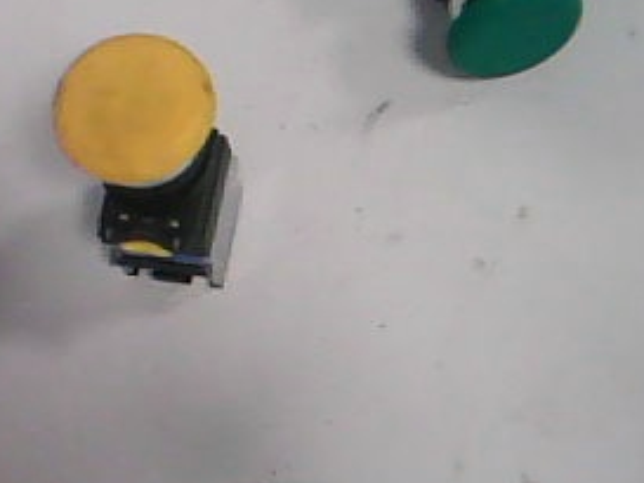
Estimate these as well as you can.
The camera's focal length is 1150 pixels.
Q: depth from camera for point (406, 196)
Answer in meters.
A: 0.325 meters
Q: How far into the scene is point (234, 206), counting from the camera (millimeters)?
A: 302 millimeters
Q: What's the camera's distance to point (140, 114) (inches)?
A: 9.5 inches
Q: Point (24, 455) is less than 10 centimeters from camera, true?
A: no
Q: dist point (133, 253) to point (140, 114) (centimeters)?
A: 4.7 centimeters
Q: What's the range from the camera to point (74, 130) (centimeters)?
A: 24.2 centimeters
